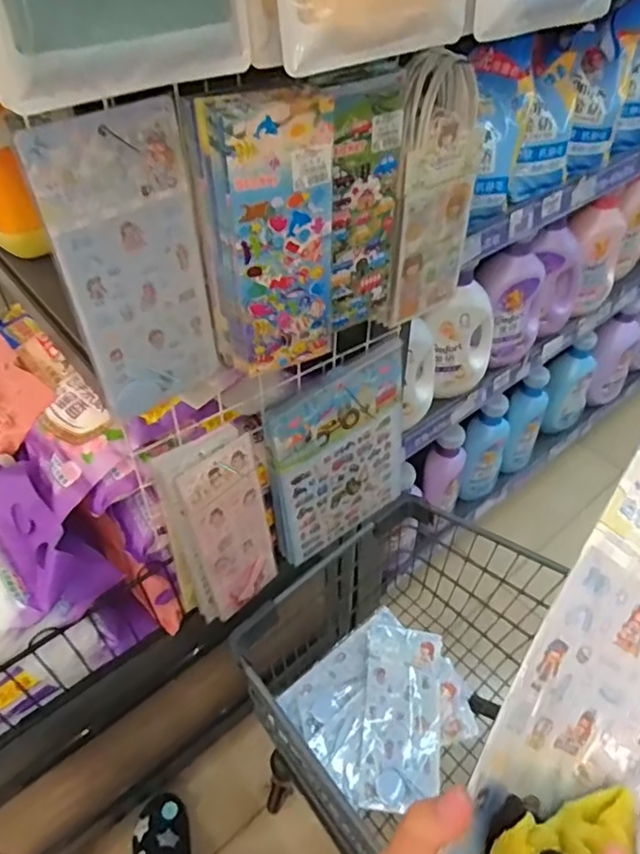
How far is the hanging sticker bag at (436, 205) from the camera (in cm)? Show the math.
Opposite edges: (446, 49), (416, 316)
True size ≈ 28.5 cm
Size in the image = √((446 - 416)² + (316 - 49)²) = 269 px
Focal length ≈ 590 px
Depth = focal length · true size / size in the image = 590 · 28.5 / 269 = 62.5 cm
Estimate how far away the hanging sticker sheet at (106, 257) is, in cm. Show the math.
Opposite edges: (87, 114), (163, 402)
True size ≈ 26.0 cm
Size in the image = √((163 - 87)² + (402 - 114)²) = 298 px
Depth = focal length · true size / size in the image = 590 · 26.0 / 298 = 51.5 cm
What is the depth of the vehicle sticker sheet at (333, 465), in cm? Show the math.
Opposite edges: (396, 337), (294, 565)
True size ≈ 37.0 cm
Size in the image = √((396 - 294)² + (565 - 337)²) = 250 px
Depth = focal length · true size / size in the image = 590 · 37.0 / 250 = 87.3 cm
